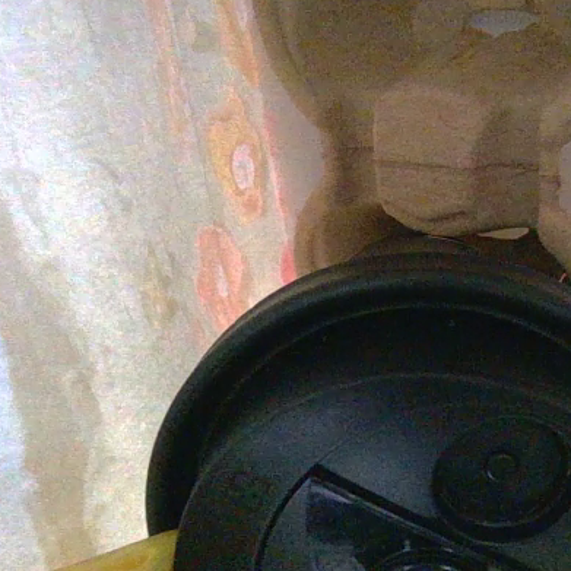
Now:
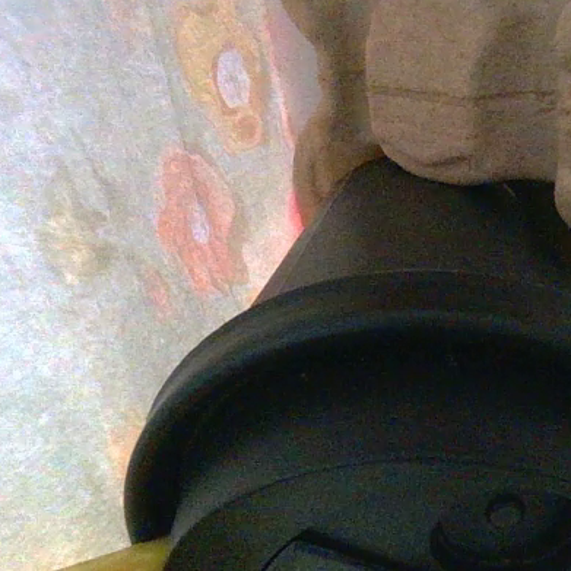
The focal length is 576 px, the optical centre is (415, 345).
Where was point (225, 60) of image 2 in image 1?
[238, 153]
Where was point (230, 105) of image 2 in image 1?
[240, 188]
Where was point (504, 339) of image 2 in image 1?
moved
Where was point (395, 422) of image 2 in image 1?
moved
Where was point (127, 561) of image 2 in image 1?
on the gripper
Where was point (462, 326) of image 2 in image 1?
moved
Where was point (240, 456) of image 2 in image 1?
on the gripper
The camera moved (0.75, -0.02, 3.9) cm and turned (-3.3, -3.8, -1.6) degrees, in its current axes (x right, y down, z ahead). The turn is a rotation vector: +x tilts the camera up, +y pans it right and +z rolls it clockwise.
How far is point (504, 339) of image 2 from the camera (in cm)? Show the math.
Same point in image 1: it moved, so can't triangulate
Depth by eye ≈ 6.9 cm
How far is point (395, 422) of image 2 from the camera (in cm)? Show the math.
Same point in image 1: it moved, so can't triangulate
Depth by eye ≈ 6.4 cm
